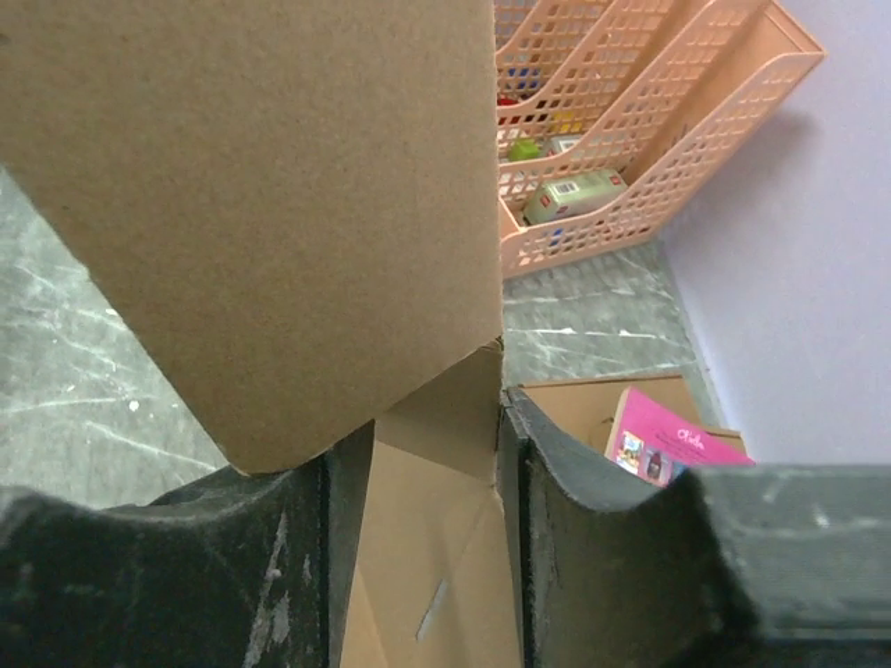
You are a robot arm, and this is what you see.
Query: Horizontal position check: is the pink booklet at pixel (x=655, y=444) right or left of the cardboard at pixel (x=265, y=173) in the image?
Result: right
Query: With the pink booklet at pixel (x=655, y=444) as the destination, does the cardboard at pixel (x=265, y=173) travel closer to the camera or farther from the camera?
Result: farther
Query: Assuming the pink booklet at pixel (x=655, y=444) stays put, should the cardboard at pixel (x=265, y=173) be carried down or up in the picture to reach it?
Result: down
